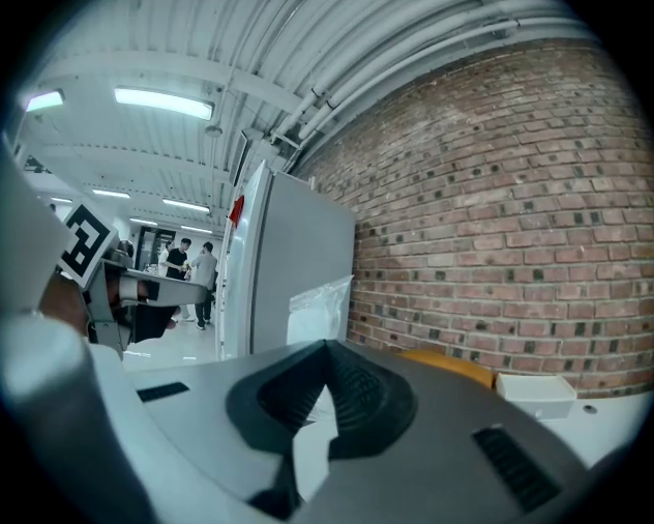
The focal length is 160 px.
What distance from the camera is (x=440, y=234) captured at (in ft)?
1.839

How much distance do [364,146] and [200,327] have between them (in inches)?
137.09

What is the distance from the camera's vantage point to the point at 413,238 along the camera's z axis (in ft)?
2.150

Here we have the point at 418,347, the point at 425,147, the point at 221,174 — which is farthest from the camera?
the point at 221,174

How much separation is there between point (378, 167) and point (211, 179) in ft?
10.163

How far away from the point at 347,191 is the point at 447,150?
681 millimetres

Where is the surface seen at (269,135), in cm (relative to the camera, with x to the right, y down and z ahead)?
(-76.0, -167.2, 166.1)

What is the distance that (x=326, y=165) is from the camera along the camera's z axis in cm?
136.9

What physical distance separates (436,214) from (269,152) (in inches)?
78.39

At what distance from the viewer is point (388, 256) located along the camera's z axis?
74.6 cm

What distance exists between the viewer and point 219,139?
1.677 metres

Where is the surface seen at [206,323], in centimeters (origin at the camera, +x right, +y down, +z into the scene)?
(-232.2, 118.1, 245.6)

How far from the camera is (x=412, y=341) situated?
0.582m

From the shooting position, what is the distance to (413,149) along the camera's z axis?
2.232 ft

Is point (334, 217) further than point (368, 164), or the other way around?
point (368, 164)

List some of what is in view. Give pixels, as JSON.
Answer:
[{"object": "small clear plastic bag", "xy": [318, 307]}]

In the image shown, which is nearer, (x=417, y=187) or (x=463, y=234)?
(x=463, y=234)

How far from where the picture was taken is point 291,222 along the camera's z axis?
0.603 metres
